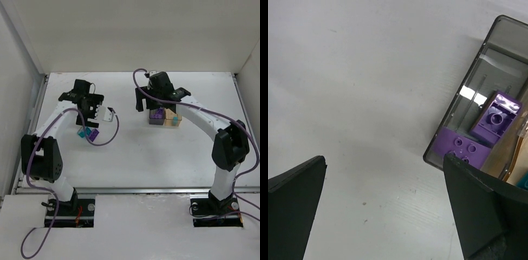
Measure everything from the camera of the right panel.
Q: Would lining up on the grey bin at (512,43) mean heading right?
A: Yep
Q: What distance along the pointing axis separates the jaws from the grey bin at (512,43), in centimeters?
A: 13.9
